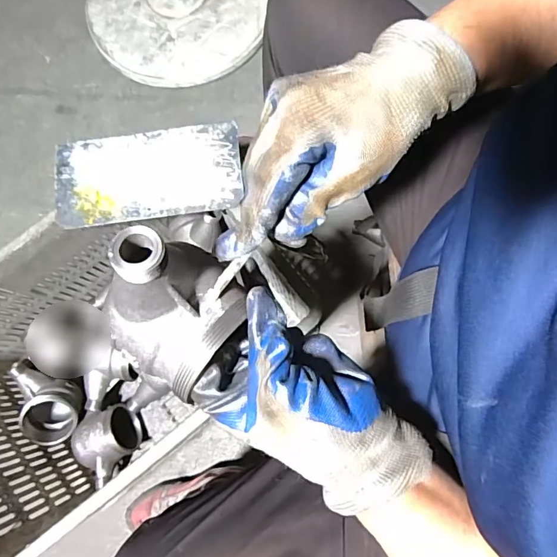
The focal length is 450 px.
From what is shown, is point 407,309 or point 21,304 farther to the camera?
point 21,304

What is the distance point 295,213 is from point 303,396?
0.336 feet

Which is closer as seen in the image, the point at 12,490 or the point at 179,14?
the point at 12,490

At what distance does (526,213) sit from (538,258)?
22 millimetres

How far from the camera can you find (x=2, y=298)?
24.44 inches

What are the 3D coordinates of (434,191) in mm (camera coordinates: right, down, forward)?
(148, -83, 417)

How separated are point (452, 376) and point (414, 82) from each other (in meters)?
0.17

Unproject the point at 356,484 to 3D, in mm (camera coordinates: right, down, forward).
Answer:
(44, 113, 246)

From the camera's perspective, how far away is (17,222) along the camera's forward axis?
2.814 ft

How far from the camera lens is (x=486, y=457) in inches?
8.22

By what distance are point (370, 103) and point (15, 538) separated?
623mm

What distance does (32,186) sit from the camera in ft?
2.84

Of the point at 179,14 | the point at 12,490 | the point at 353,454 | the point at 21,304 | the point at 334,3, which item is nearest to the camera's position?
the point at 353,454

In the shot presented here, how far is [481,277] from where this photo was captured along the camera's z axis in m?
0.23

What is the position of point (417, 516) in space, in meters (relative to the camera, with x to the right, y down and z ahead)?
(0.079, 0.134, 0.251)

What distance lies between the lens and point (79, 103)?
902mm

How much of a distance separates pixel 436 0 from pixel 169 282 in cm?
97.1

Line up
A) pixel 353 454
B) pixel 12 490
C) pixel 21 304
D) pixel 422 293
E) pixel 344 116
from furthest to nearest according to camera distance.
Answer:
pixel 21 304, pixel 12 490, pixel 422 293, pixel 353 454, pixel 344 116

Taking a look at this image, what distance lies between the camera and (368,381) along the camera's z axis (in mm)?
269

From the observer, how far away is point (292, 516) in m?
0.34

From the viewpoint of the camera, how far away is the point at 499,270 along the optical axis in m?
0.22

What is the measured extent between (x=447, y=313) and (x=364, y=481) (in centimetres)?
11.5

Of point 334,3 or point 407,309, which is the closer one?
point 407,309
